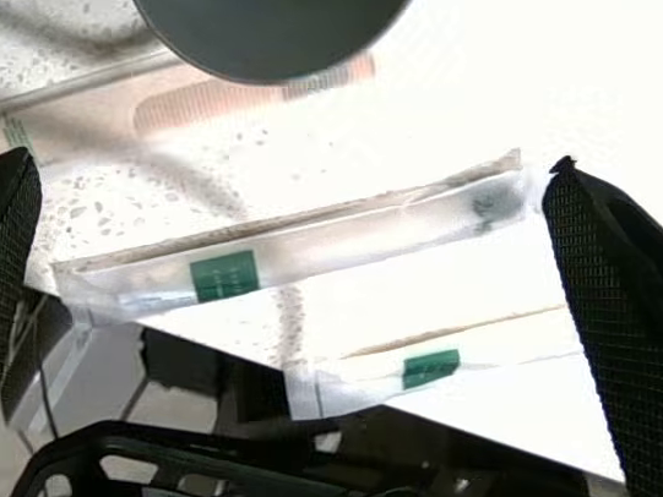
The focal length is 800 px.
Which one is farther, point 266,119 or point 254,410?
point 254,410

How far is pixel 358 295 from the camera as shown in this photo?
39.3 cm

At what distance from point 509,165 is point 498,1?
3.07 inches

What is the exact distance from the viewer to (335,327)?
15.72 inches

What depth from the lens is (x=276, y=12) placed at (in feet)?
0.774

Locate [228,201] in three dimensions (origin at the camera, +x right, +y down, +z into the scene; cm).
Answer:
(-4.6, -2.1, 34.9)

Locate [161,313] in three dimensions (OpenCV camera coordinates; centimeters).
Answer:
(-8.0, 3.0, 36.7)

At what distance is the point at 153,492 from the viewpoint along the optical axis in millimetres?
452

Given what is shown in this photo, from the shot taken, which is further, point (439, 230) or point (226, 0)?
point (439, 230)

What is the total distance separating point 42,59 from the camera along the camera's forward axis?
29.3 cm

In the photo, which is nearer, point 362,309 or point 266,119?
point 266,119

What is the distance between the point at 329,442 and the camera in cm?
53.5

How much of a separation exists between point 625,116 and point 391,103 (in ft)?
0.385

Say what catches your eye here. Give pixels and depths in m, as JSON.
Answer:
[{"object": "green label", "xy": [227, 277], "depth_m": 0.350}]

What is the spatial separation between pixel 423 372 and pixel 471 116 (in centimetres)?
13.8

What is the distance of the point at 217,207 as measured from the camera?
34.9cm

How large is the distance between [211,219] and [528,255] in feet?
0.532

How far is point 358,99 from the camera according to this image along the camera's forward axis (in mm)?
341
